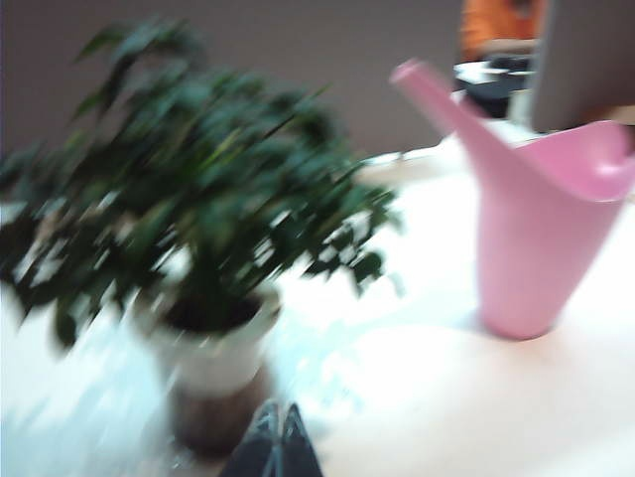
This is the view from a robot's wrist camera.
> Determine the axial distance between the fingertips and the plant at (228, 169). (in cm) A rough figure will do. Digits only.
11
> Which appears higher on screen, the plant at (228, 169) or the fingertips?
the plant at (228, 169)
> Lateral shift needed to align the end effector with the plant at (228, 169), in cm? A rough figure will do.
left 3
